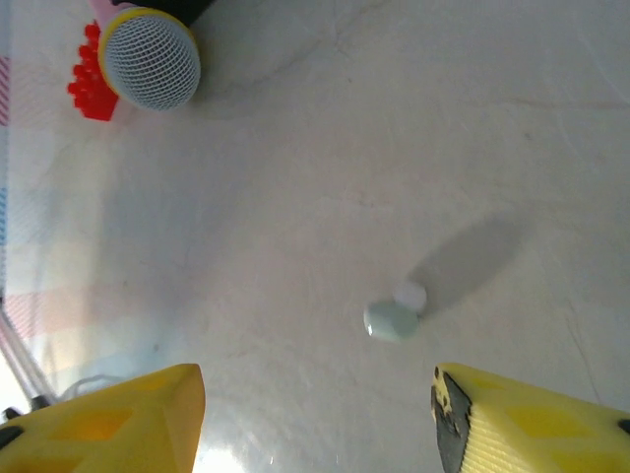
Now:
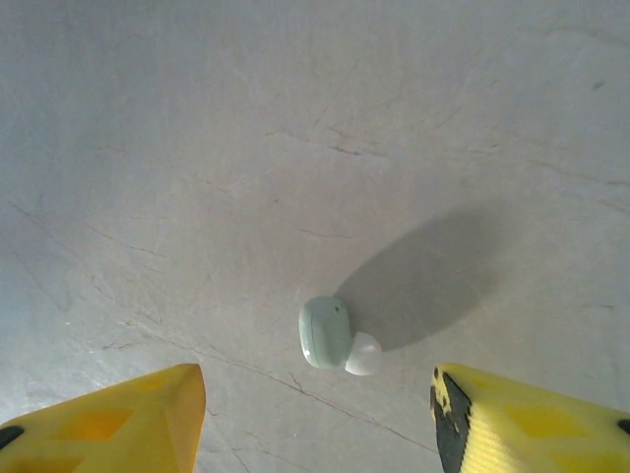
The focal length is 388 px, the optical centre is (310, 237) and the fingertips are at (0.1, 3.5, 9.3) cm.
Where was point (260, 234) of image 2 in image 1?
[317, 267]
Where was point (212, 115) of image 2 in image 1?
[280, 190]
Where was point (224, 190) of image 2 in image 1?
[292, 238]
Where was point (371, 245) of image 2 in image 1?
[390, 268]
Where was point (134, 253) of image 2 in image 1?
[242, 287]
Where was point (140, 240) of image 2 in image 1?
[245, 278]
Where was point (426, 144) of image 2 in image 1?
[417, 193]
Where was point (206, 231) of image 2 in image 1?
[284, 268]
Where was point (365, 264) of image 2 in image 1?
[387, 282]
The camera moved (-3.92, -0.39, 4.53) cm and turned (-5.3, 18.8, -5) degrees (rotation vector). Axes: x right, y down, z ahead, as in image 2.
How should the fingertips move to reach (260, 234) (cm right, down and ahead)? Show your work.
In image 1: (317, 267)
Lens distortion: small
Without the rotation = (317, 267) rotated by (5.3, -18.8, 5) degrees = (185, 226)
Shift in x = 185 − 260 = -75 px
Pixels from centre = 185 − 310 = -125 px
Depth = (focal length × move right − pixels from centre × move ahead) ÷ shift = (388 × (-3.92) − (-125) × 4.53) ÷ (-75) = (-1520.96 − (-566.25)) ÷ (-75) = -954.71 ÷ (-75) = 12.7 cm
Right of the camera = (x − centre x) × depth ÷ focal length = (260 − 310) × 12.7 ÷ 388 = -1.6 cm
Down from the camera = (y − centre y) × depth ÷ focal length = (234 − 237) × 12.7 ÷ 388 = -0.1 cm
Offset = (right, down, depth) − fingertips = (-1.6, -0.1, 12.7) − (0.1, 3.5, 9.3) = (-1.7, -3.6, 3.4) cm
Would closing now pinch that exact spot? no
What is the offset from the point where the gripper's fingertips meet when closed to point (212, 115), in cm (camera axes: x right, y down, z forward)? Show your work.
In image 1: (280, 190)
Lens distortion: small
Without the rotation = (280, 190) rotated by (5.3, -18.8, 5) degrees = (148, 139)
Shift in x = 148 − 212 = -64 px
Pixels from centre = 148 − 310 = -162 px
Depth = (focal length × move right − pixels from centre × move ahead) ÷ shift = (388 × (-3.92) − (-162) × 4.53) ÷ (-64) = (-1520.96 − (-733.86)) ÷ (-64) = -787.1 ÷ (-64) = 12.3 cm
Right of the camera = (x − centre x) × depth ÷ focal length = (212 − 310) × 12.3 ÷ 388 = -3.1 cm
Down from the camera = (y − centre y) × depth ÷ focal length = (115 − 237) × 12.3 ÷ 388 = -3.9 cm
Offset = (right, down, depth) − fingertips = (-3.1, -3.9, 12.3) − (0.1, 3.5, 9.3) = (-3.2, -7.4, 3.0) cm
Would closing now pinch that exact spot? no
